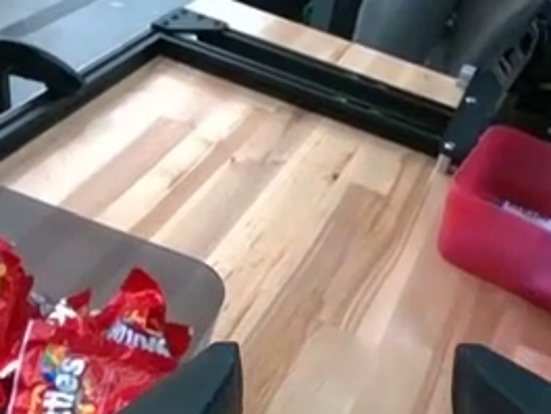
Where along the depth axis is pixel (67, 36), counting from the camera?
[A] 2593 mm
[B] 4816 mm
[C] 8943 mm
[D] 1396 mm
A
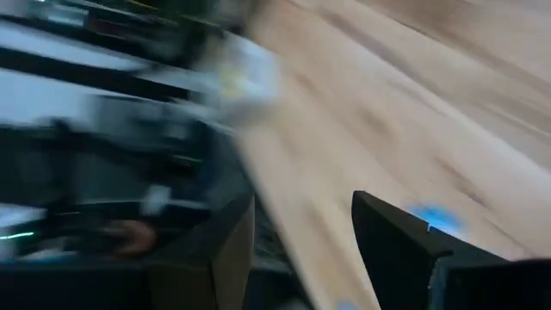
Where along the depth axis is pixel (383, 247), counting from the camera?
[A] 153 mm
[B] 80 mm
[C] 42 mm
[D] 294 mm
B
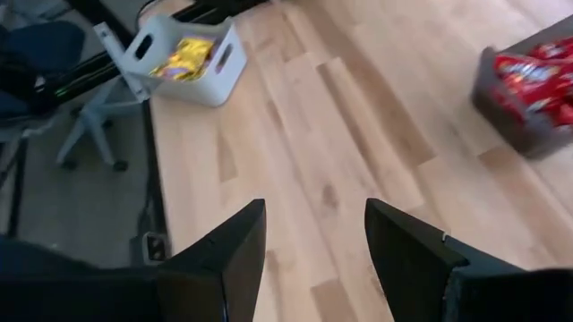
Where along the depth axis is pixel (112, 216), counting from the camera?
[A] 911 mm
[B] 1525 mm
B
